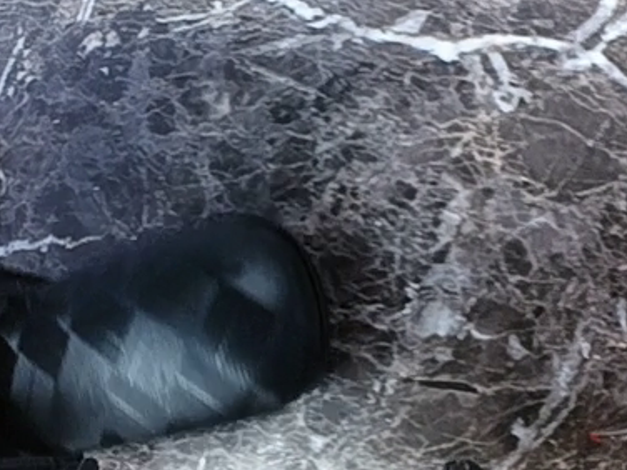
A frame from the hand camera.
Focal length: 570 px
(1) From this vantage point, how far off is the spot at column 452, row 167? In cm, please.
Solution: 16.6
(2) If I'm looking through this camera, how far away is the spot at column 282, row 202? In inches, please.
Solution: 7.4
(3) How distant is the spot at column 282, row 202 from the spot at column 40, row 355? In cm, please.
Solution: 9.3
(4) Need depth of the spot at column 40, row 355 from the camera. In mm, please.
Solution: 162
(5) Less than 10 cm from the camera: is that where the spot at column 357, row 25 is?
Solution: No
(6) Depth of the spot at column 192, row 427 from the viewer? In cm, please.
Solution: 15.3
